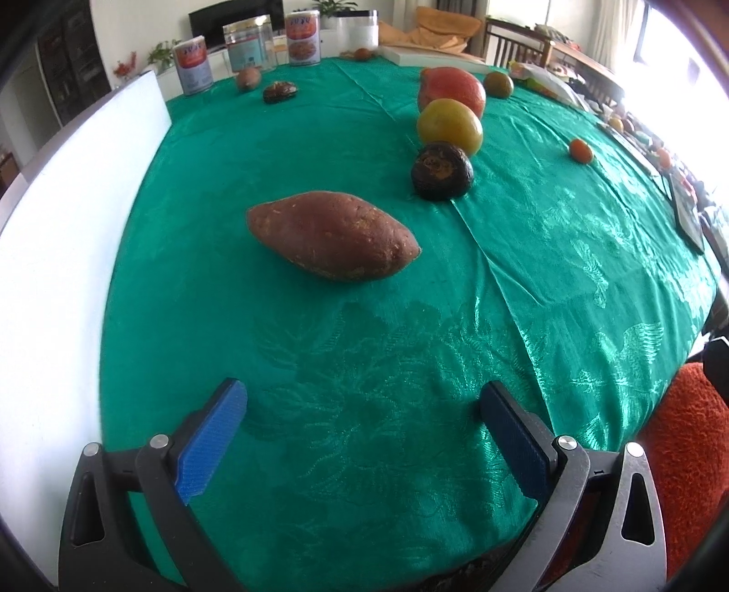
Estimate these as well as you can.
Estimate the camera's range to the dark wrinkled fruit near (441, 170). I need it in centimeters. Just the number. 15.9
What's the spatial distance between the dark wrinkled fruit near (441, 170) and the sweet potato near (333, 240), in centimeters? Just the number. 9.4
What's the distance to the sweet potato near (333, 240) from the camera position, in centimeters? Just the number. 11.6
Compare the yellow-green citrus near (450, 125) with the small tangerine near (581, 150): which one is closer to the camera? yellow-green citrus
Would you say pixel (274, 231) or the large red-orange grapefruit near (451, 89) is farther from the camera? large red-orange grapefruit near (451, 89)
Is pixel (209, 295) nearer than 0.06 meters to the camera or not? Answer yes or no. No.
